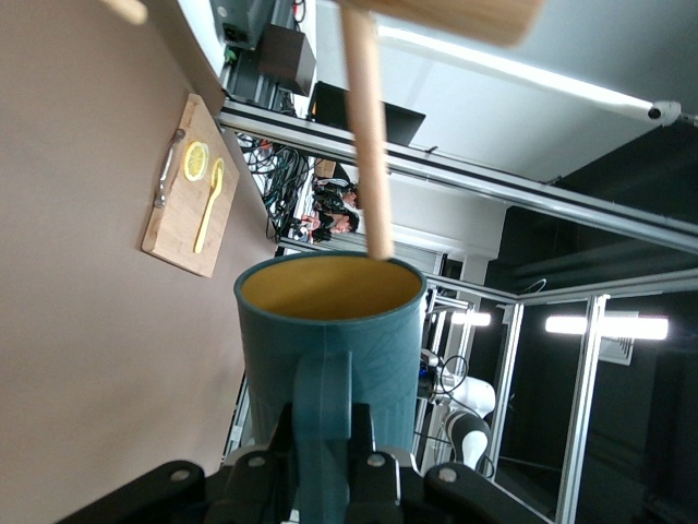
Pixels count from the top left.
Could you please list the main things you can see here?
Mug, wooden rod, cutting board, lemon slice, spoon, robot arm, metal frame, cables
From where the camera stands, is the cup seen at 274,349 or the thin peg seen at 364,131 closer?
thin peg
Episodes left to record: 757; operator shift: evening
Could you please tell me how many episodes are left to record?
There are 757 episodes left to record.
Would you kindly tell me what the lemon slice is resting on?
A wooden cutting board
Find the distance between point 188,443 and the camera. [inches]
43.1
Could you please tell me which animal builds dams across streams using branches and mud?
The beaver
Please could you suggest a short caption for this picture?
A robot workspace seen from the gripper
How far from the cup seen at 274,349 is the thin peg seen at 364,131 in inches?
3.2
